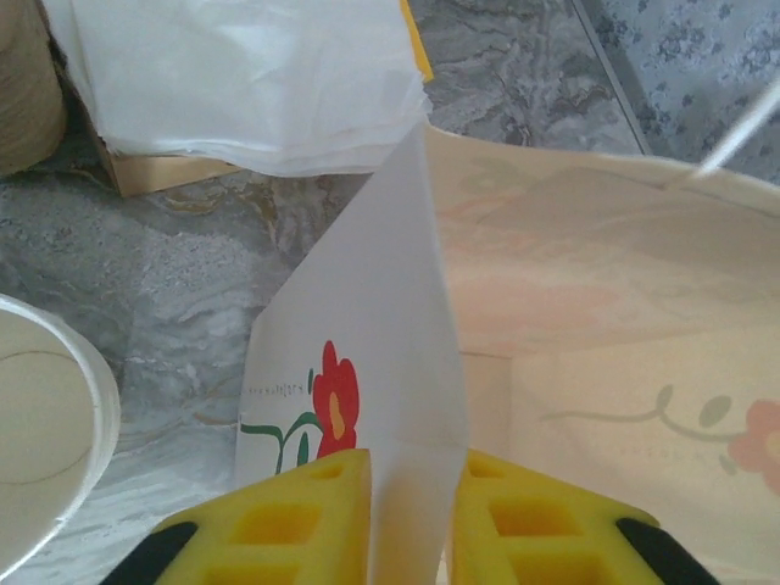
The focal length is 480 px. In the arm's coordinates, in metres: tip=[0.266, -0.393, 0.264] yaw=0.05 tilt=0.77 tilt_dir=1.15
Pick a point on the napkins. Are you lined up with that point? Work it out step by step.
Napkins: at (244, 85)
Going straight down, the gripper lands at: (402, 473)
Gap right in the image ~ -0.025 m
Gap up in the image ~ 0.203 m
Image right, in the arm's axes = (cos(yaw), sin(yaw)) = (cos(0.05), sin(0.05)) = (0.999, 0.050)
Image up, in the arm's axes = (-sin(yaw), cos(yaw)) = (-0.050, 0.999)
Move = gap right * image right + gap up * image up = -0.025 * (0.999, 0.050) + 0.203 * (-0.050, 0.999) = (-0.035, 0.202) m
Goal = tip + move = (0.266, -0.393) + (-0.035, 0.202) = (0.231, -0.191) m
Distance to move = sqrt((-0.035)**2 + 0.202**2) = 0.205 m
Lined up (within 0.02 m)? 0.205 >= 0.02, so no
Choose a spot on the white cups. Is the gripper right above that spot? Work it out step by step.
White cups: at (43, 427)
Going straight down, the gripper lands at: (402, 473)
Gap right in the image ~ -0.103 m
Gap up in the image ~ 0.001 m
Image right, in the arm's axes = (cos(yaw), sin(yaw)) = (cos(0.05), sin(0.05)) = (0.999, 0.050)
Image up, in the arm's axes = (-sin(yaw), cos(yaw)) = (-0.050, 0.999)
Move = gap right * image right + gap up * image up = -0.103 * (0.999, 0.050) + 0.001 * (-0.050, 0.999) = (-0.103, -0.004) m
Goal = tip + move = (0.266, -0.393) + (-0.103, -0.004) = (0.163, -0.397) m
Distance to move = sqrt((-0.103)**2 + (-0.004)**2) = 0.103 m
Lined up (within 0.02 m)? 0.103 >= 0.02, so no
